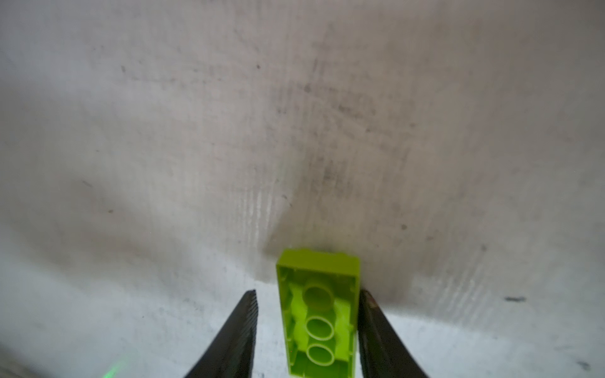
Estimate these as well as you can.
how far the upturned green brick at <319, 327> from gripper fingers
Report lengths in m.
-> 0.009 m
